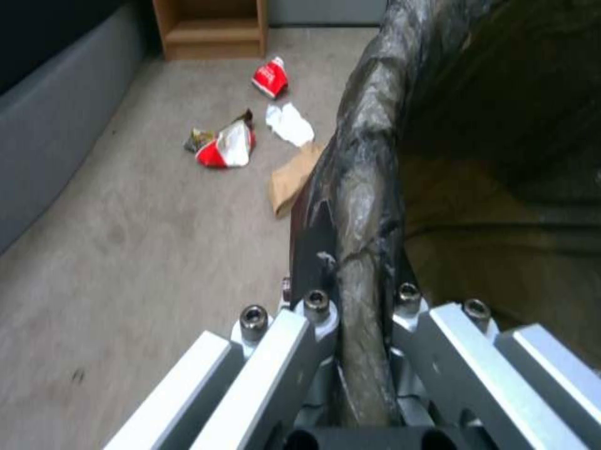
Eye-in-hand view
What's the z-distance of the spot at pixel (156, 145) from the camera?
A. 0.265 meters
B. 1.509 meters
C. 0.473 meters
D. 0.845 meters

D

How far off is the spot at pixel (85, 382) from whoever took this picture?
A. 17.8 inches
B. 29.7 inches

A

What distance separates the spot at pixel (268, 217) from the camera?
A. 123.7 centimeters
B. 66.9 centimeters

B

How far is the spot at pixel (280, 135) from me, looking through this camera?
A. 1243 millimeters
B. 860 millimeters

B

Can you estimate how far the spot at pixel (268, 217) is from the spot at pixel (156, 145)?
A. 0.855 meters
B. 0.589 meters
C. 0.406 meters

C

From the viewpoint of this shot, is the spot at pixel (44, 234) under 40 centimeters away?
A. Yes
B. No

B

